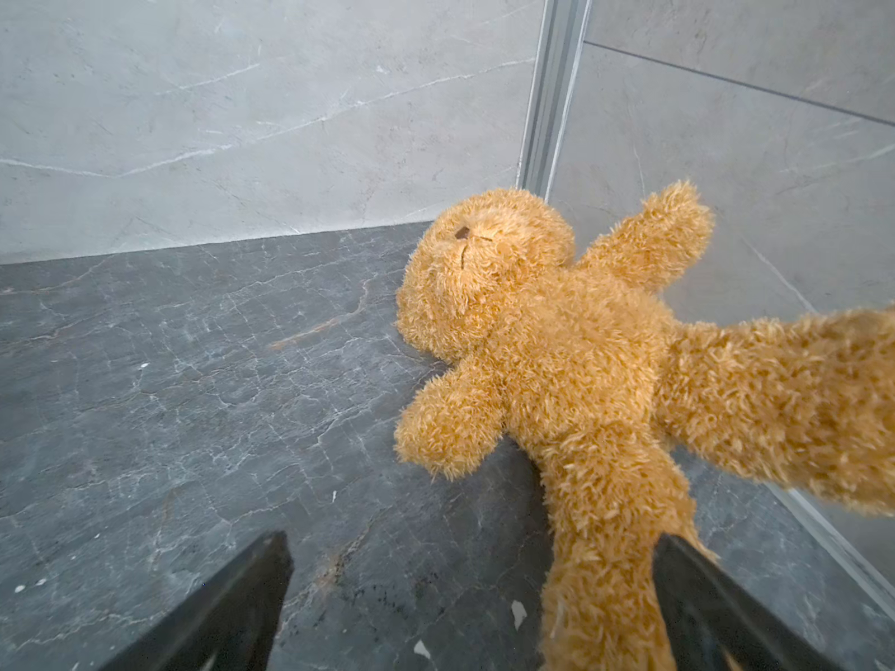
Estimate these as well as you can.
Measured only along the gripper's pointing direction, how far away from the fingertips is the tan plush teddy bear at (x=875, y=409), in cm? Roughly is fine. 4 centimetres.
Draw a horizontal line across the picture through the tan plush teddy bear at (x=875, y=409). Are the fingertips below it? Yes.
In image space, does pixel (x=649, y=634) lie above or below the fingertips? Below.
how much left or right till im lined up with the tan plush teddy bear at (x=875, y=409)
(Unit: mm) Right by 131 millimetres.
